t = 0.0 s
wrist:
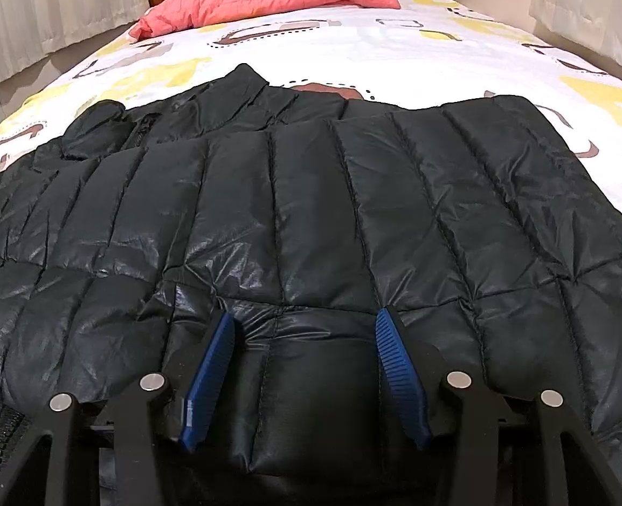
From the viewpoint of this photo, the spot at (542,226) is 12.8 cm away.
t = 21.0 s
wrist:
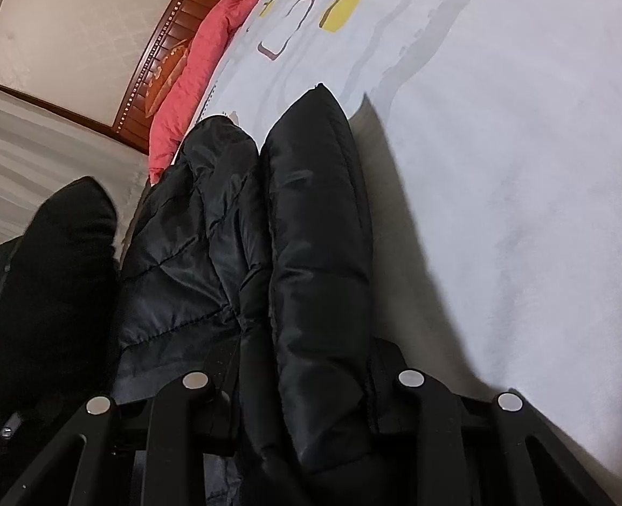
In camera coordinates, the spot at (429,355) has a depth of 8.9 cm.
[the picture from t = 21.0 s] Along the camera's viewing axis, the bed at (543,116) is 7.2 cm out.
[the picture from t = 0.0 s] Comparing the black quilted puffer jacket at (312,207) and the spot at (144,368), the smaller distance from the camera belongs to the spot at (144,368).
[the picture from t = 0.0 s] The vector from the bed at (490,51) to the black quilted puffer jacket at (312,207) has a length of 52.7 cm.
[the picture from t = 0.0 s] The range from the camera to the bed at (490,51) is 43.5 cm.
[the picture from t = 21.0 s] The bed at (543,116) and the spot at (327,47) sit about 19.6 cm from each other.
